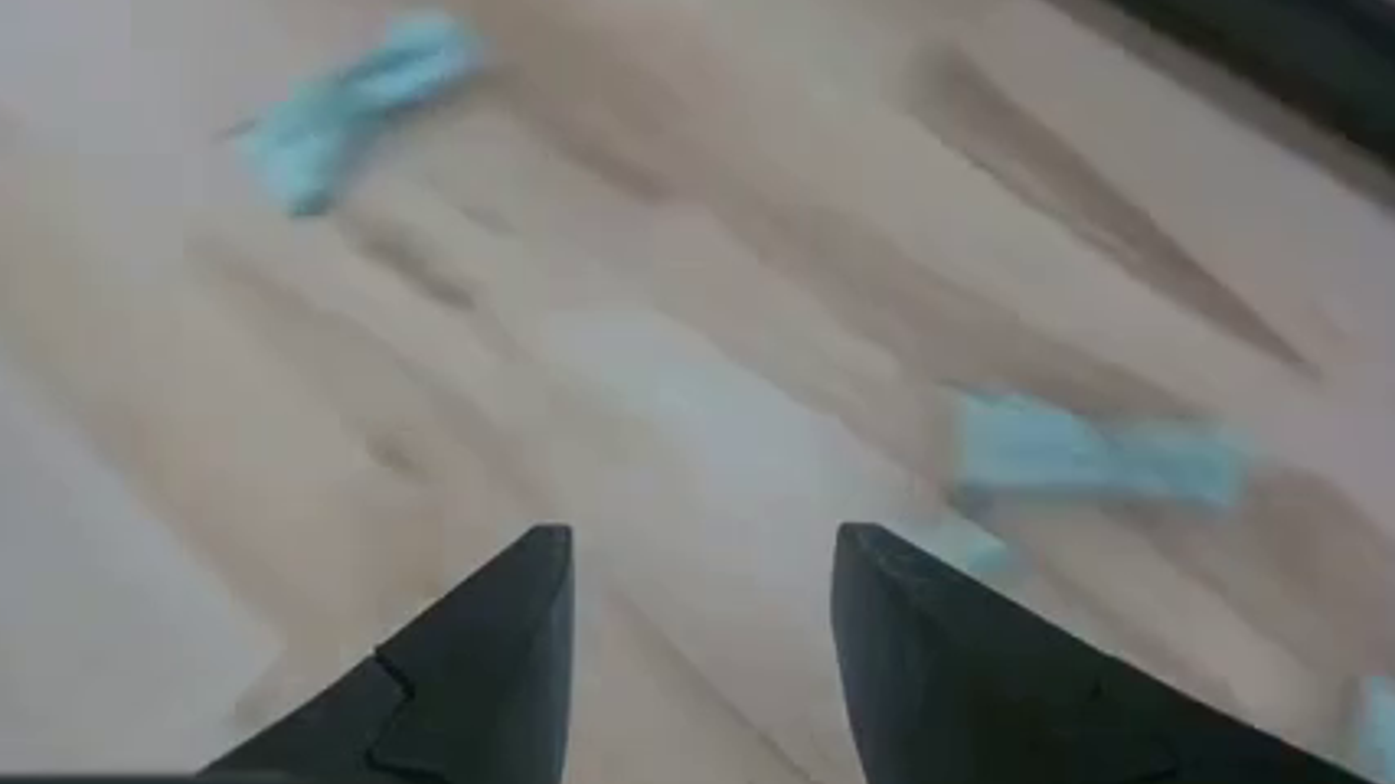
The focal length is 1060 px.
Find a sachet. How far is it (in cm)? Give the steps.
Pixel: (1099, 462)
Endpoints: (957, 445), (1247, 460)
Span in the image = √((1247 - 957)² + (460 - 445)²) = 290 px
True span ≈ 5.7 cm
Depth = focal length × true span / span in the image = 1060 × 5.7 / 290 = 20.8 cm
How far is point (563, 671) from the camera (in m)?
0.09
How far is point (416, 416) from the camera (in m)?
0.24
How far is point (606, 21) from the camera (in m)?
0.25
